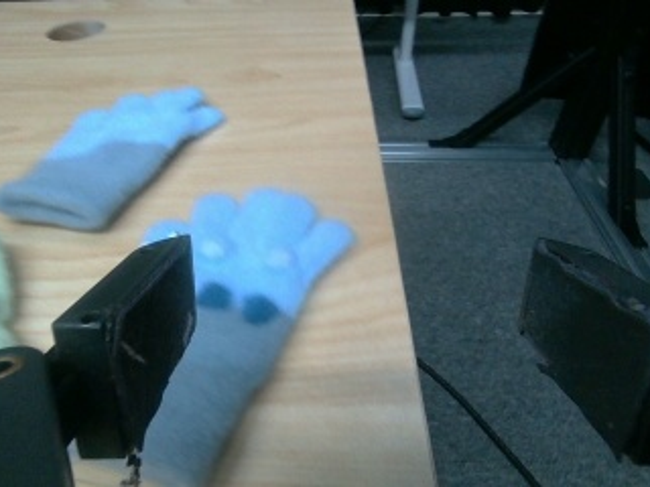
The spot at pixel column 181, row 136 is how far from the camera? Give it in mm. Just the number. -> 246
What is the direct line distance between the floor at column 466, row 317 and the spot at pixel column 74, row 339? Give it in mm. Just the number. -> 911
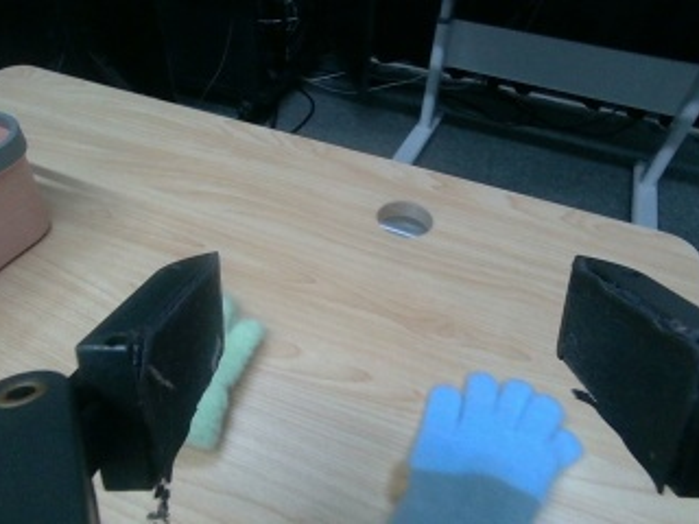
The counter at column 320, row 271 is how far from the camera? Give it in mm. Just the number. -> 372
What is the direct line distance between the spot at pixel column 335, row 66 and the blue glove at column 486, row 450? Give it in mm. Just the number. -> 2043
